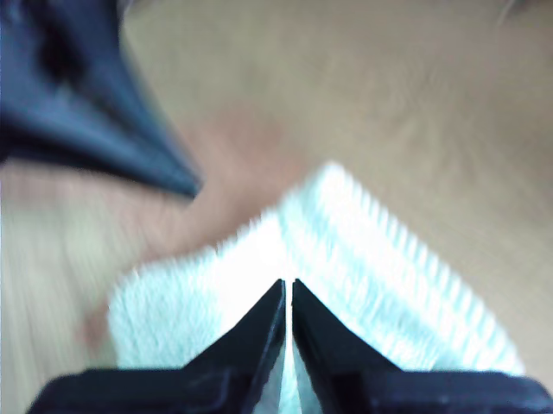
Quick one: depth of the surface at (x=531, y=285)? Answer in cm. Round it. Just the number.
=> 18
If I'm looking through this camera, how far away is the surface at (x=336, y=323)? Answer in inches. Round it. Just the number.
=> 4
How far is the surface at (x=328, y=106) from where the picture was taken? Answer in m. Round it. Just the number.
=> 0.27
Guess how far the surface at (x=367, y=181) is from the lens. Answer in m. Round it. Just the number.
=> 0.23
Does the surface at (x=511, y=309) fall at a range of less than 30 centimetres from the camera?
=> yes
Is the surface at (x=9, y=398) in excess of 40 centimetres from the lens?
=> no
